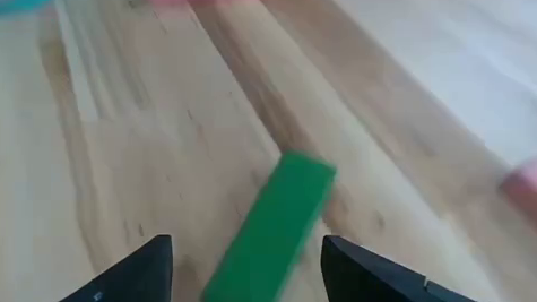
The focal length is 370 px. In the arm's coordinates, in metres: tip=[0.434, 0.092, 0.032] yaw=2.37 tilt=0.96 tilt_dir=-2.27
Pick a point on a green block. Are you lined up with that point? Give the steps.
Green block: pixel (242, 290)
Where the gripper would land if lowered vertically: (259, 282)
Offset right in the image ~ -0.006 m
Offset up in the image ~ -0.003 m
Image right, in the arm's axes = (cos(yaw), sin(yaw)) = (cos(2.37), sin(2.37)) = (-0.717, 0.697)
Image up, in the arm's axes = (-sin(yaw), cos(yaw)) = (-0.697, -0.717)
Move = offset right * image right + offset up * image up = -0.006 * (-0.717, 0.697) + (-0.003) * (-0.697, -0.717) = (0.006, -0.002) m
New position = tip + move = (0.434, 0.092) + (0.006, -0.002) = (0.440, 0.090) m
Distance to move = sqrt(0.006**2 + (-0.002)**2) = 0.006 m
Lined up (within 0.02 m)? 0.006 < 0.02, so yes
